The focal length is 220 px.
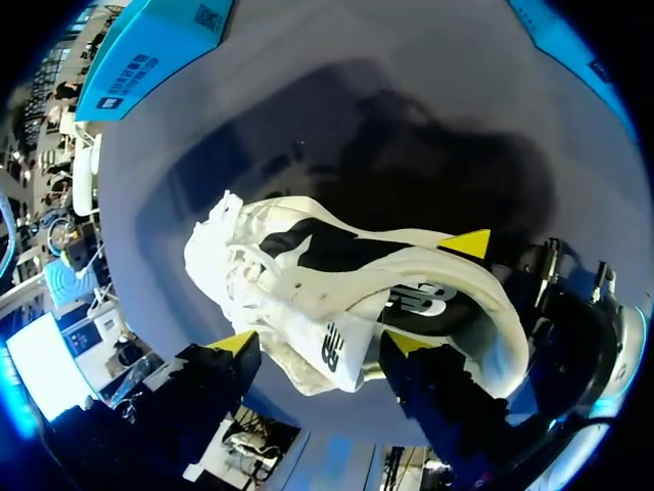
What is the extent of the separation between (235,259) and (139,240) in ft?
1.13

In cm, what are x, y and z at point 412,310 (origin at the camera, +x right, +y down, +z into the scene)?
(6.6, 4.5, 14.9)

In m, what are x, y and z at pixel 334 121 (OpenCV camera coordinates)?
(0.009, -0.113, 0.165)

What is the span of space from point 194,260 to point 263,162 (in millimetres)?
115

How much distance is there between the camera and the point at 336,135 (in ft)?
0.55

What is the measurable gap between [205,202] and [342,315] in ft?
0.73

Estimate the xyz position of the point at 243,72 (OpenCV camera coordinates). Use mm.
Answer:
(-91, -201, 169)

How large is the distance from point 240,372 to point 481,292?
0.13 m

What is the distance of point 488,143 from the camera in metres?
0.13

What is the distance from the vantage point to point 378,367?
11.3 cm

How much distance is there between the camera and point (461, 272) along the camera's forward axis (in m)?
0.10

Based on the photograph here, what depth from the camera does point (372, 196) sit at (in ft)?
0.57

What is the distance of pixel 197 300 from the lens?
28.4 centimetres

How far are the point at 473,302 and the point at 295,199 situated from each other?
170 mm

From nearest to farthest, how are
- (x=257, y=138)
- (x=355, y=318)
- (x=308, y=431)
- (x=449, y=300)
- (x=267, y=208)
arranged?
(x=355, y=318) < (x=449, y=300) < (x=267, y=208) < (x=257, y=138) < (x=308, y=431)

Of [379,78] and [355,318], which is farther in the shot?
[379,78]

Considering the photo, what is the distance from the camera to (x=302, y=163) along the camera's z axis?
0.18 meters

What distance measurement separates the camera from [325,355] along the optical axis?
0.09 metres

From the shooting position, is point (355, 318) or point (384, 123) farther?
point (384, 123)

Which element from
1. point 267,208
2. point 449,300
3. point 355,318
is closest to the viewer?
point 355,318

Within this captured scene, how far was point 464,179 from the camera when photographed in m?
0.15

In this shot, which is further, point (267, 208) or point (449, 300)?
point (267, 208)

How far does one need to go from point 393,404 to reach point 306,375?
0.23m
